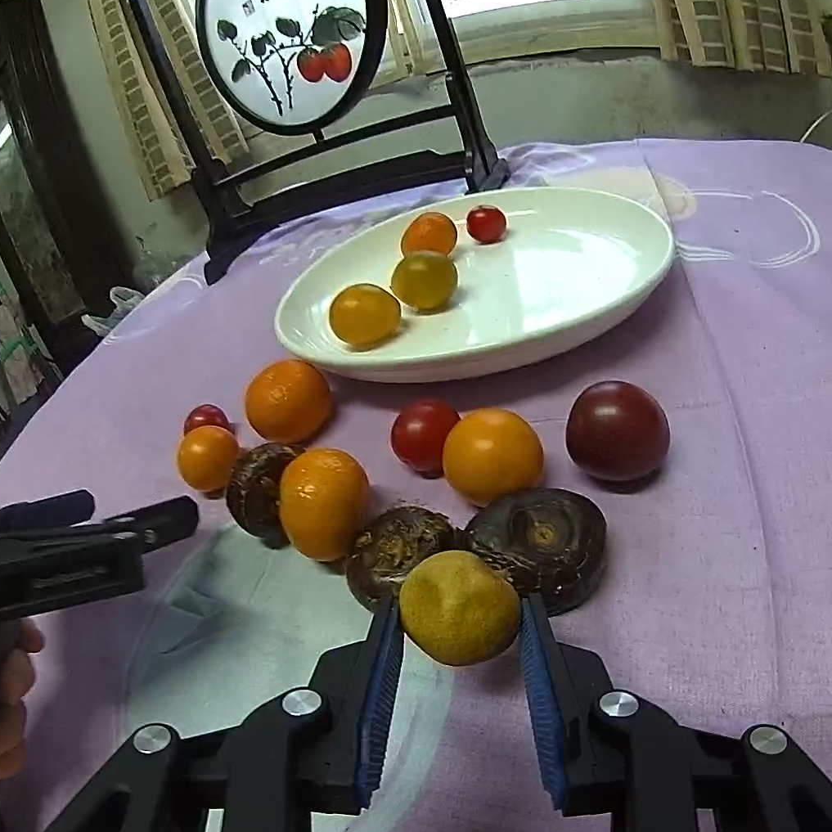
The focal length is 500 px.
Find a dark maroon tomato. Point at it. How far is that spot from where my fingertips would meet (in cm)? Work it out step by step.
Where the fingertips would meet: at (465, 620), depth ~ 12.9 cm
Dark maroon tomato: at (617, 432), depth ~ 16.9 cm
Ahead = object depth - fingertip depth = 16.9 - 12.9 = 4.0 cm
Right of the fingertips ~ 5.3 cm
Down from the fingertips ~ -5.4 cm
Distance = sqrt(ahead**2 + right**2 + down**2) = sqrt(4.0**2 + 5.3**2 + (-5.4)**2) = 8.6 cm
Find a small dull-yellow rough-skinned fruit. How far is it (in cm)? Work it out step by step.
Position in the image: (460, 618)
Edges: (416, 566), (502, 652)
Apparent span = sqrt((502 - 416)**2 + (652 - 566)**2) = 122 px
True span ~ 2.8 cm
Depth = focal length * true span / apparent span = 500 * 2.8 / 122 = 11.5 cm
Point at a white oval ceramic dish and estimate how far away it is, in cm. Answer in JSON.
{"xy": [623, 252], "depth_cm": 29.5}
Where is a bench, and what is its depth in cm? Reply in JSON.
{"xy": [828, 579], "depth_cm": 13.5}
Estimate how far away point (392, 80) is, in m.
0.846
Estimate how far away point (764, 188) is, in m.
0.325
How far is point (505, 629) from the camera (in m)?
0.110
